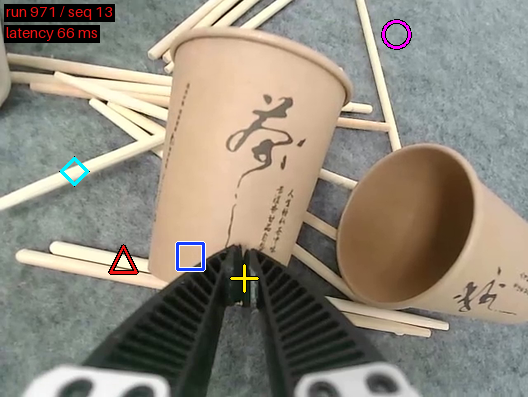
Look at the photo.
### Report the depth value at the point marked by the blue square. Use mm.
In camera coordinates, the point marked by the blue square has a depth of 136 millimeters.

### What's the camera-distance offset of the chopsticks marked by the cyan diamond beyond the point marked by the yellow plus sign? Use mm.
Subtracting the depth of the point marked by the yellow plus sign from that of the chopsticks marked by the cyan diamond gives 35 millimeters.

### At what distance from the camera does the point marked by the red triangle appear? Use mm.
The point marked by the red triangle is at a depth of 158 millimeters.

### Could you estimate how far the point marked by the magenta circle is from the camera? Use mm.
The camera sees the point marked by the magenta circle at a depth of 261 millimeters.

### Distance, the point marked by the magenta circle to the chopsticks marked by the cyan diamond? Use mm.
Measured point to point, the point marked by the magenta circle and the chopsticks marked by the cyan diamond are 224 millimeters apart.

